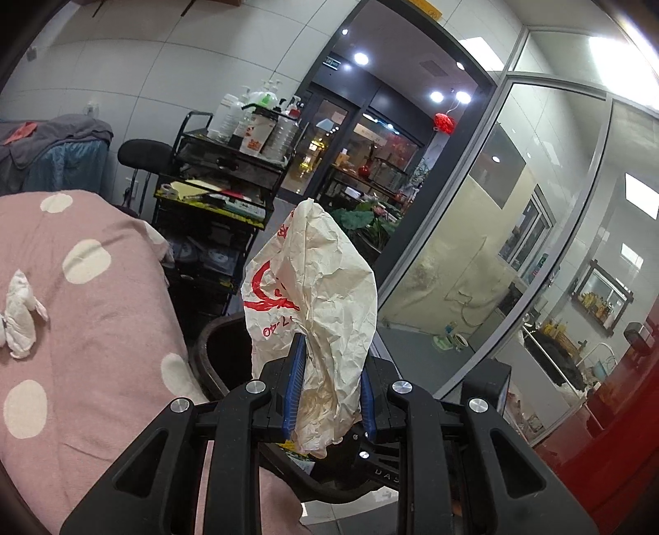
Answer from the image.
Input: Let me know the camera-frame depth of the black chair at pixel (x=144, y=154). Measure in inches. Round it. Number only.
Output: 28
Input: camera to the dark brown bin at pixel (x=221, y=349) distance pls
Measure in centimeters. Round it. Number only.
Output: 35
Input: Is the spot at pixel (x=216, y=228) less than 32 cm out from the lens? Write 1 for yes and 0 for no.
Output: 0
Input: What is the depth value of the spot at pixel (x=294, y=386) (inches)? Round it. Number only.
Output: 3
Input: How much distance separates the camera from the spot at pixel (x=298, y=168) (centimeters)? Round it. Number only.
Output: 405
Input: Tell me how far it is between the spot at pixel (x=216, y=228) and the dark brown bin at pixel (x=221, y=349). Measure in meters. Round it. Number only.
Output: 0.51
